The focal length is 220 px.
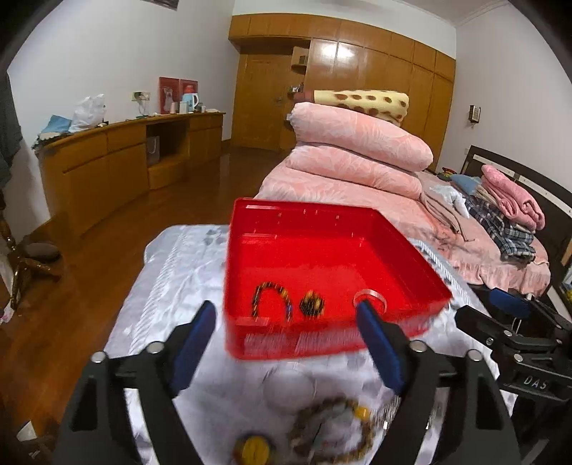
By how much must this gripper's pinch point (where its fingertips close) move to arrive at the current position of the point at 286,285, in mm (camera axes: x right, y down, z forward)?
(1, 19, 151)

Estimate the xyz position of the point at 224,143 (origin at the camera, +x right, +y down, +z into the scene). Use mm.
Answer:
(-1043, -1692, 3346)

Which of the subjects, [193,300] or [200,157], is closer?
[193,300]

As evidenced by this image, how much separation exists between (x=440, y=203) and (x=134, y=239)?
1.58 metres

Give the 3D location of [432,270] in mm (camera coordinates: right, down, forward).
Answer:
(185, 34, 231)

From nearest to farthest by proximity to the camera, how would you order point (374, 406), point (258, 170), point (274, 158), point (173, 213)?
point (374, 406), point (173, 213), point (258, 170), point (274, 158)

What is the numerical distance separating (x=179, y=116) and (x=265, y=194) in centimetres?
148.0

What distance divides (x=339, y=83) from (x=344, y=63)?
1.115 ft

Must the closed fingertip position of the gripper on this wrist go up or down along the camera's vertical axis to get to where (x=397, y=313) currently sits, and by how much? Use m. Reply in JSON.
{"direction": "down", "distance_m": 0.028}

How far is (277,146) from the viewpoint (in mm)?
3543

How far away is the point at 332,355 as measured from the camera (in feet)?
0.65

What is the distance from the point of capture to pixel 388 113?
2.506 feet

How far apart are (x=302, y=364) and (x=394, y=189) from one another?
2.916 ft

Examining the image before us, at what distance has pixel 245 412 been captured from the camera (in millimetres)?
140

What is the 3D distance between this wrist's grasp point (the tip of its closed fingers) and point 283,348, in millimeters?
68

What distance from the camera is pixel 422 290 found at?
9.76 inches

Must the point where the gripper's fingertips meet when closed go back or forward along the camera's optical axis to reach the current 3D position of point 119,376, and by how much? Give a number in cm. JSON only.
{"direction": "back", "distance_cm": 8.2}

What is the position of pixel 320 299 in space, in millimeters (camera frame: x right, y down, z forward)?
(39, 63, 243)

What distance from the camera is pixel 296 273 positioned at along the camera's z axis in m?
0.30

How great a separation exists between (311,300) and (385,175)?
2.609 feet

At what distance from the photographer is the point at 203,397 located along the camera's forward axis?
144 millimetres

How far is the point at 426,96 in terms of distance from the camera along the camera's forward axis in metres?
2.21

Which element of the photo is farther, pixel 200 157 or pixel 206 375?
pixel 200 157

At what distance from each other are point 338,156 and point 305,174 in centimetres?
16.0

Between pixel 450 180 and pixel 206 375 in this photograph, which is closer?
pixel 206 375

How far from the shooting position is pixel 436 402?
0.14m

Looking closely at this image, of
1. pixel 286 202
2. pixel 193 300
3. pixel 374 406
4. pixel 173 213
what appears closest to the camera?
pixel 374 406
